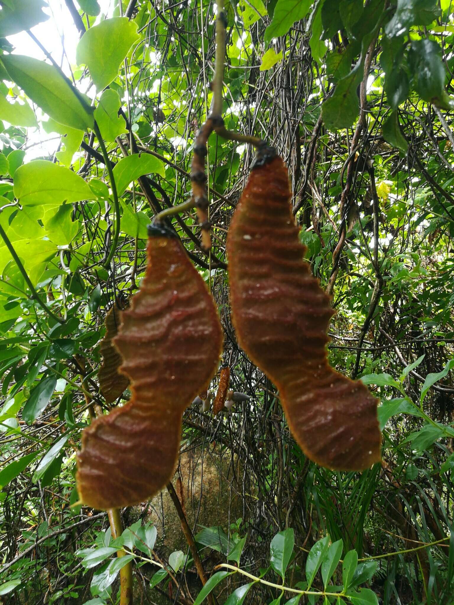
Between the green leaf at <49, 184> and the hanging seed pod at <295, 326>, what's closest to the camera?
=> The hanging seed pod is the nearer one.
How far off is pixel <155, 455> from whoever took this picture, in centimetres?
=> Roughly 20.2 cm.
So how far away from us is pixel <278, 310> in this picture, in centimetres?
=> Roughly 21.0 cm from the viewpoint.
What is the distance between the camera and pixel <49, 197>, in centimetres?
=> Around 35.7 cm.
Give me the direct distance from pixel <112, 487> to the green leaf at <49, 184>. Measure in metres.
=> Best guess: 0.227 m.
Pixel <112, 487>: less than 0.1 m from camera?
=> no
